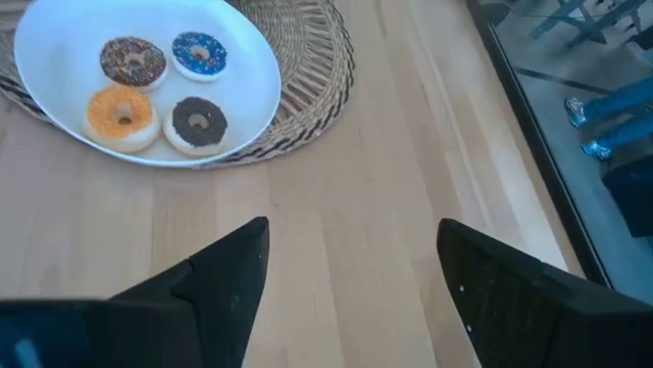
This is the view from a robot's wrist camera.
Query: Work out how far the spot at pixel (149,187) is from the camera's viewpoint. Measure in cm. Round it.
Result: Roughly 26 centimeters from the viewpoint.
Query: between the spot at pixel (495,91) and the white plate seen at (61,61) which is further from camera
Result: The spot at pixel (495,91) sits farther back.
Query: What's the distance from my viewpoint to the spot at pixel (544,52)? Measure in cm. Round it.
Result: Approximately 302 centimeters.
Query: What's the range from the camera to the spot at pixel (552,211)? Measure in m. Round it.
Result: Looks like 0.48 meters.
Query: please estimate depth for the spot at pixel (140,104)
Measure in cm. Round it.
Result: 25 centimeters or so.
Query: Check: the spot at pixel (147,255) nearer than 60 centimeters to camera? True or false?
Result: True.
